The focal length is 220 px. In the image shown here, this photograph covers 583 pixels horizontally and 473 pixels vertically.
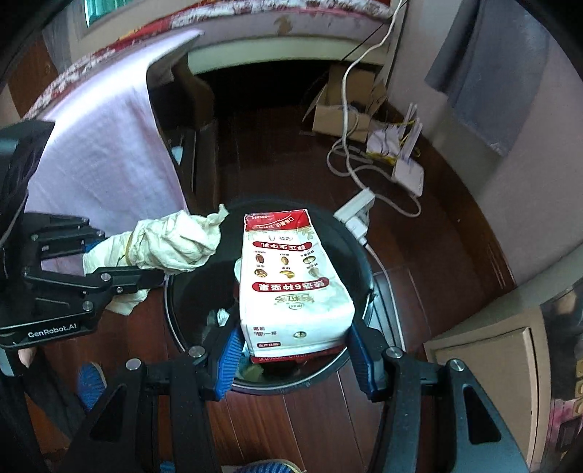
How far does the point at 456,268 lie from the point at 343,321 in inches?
24.11

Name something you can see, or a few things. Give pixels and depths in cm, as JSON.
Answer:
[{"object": "carton", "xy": [292, 283], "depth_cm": 11.0}]

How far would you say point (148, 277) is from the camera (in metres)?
0.134

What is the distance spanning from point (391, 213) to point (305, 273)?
55.9cm

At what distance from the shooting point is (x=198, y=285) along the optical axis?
309 millimetres

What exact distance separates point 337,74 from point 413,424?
1043 millimetres

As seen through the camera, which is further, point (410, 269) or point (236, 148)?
point (236, 148)

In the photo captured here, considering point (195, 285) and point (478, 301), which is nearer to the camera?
point (195, 285)

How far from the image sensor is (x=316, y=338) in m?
0.098

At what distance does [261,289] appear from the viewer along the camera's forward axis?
105 millimetres

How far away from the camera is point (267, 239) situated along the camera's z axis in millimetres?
144

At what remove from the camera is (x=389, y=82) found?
719mm

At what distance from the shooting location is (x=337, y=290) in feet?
0.343

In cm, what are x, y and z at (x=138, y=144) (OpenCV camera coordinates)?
(-16.9, -11.7, 18.1)

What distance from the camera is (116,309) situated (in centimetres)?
13.1

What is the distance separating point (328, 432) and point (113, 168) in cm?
57.7

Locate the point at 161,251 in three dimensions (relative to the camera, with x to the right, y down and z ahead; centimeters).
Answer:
(-8.5, 0.0, 12.7)

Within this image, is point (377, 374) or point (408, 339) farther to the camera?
point (408, 339)
